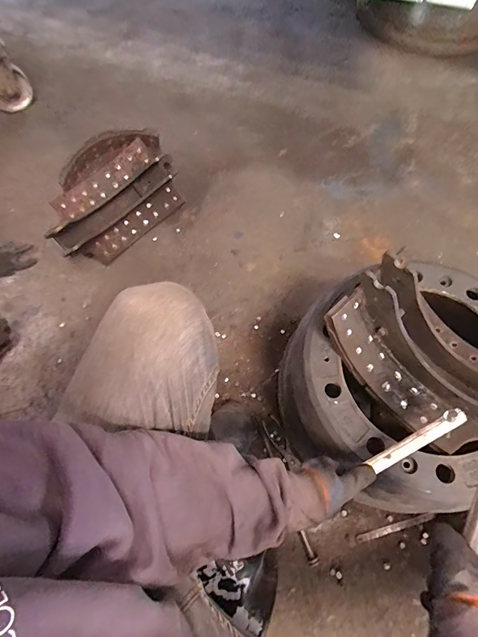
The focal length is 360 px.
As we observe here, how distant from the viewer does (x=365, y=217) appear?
1.027 metres

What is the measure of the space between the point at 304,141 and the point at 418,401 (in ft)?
2.993

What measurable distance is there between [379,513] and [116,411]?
619 mm

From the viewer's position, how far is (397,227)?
1003 mm

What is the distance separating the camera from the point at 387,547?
2.315 ft

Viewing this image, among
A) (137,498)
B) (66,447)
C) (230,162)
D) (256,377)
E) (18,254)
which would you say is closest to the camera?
(66,447)

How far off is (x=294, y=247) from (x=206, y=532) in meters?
0.771

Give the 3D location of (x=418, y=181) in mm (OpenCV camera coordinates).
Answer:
(533, -407, 1058)

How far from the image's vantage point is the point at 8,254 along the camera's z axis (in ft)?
3.160

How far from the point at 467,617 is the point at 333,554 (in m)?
0.454

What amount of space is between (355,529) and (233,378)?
1.314ft

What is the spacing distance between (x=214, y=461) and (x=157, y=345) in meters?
0.140

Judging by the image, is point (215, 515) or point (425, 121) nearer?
point (215, 515)

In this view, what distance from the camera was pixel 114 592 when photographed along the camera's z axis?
259mm

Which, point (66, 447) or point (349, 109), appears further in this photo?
point (349, 109)

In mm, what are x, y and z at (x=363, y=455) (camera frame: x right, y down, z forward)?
(187, 205, 534)

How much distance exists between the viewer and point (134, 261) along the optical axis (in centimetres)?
100.2

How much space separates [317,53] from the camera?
4.484 feet

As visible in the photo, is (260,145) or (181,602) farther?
(260,145)

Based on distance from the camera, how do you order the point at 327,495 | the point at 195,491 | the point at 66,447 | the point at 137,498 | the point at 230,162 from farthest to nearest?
the point at 230,162 > the point at 327,495 > the point at 195,491 > the point at 137,498 > the point at 66,447

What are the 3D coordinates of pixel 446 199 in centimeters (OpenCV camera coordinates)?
(60.0, -34.4, 102.9)

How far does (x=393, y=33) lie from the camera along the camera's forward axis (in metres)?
1.460

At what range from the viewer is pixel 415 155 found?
110.9cm
